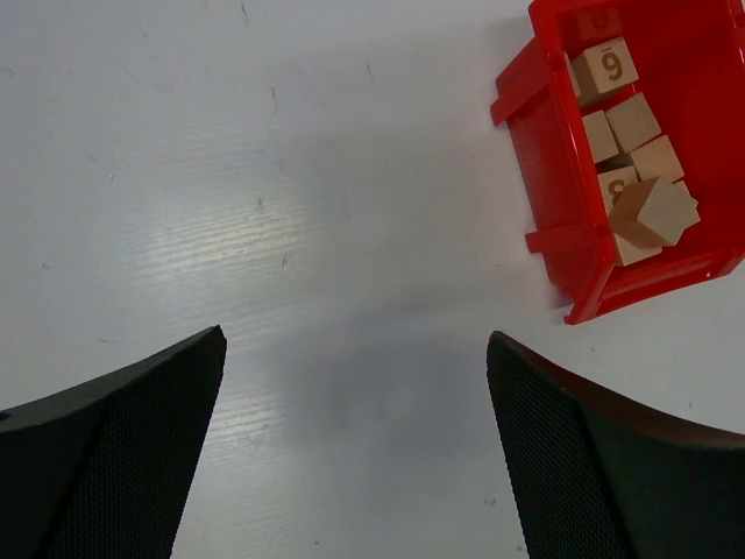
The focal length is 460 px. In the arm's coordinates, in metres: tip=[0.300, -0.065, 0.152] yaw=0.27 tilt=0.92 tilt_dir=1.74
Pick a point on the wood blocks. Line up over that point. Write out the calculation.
Wood blocks: pixel (634, 128)
Where the gripper would land: (334, 316)
Gap right in the picture ≈ 0.188 m
Gap up in the picture ≈ 0.120 m
Picture right, in the arm's axes = (cos(yaw), sin(yaw)) = (cos(0.27), sin(0.27)) = (0.964, 0.267)
Picture up, in the arm's axes = (-sin(yaw), cos(yaw)) = (-0.267, 0.964)
Move = gap right × picture right + gap up × picture up = 0.188 × (0.964, 0.267) + 0.120 × (-0.267, 0.964) = (0.149, 0.166) m
Target = tip + move = (0.300, -0.065) + (0.149, 0.166) = (0.449, 0.101) m
Distance to move = √(0.149² + 0.166²) = 0.223 m
Lined up before moving (within 0.02 m)? 0.223 ≥ 0.02, so no
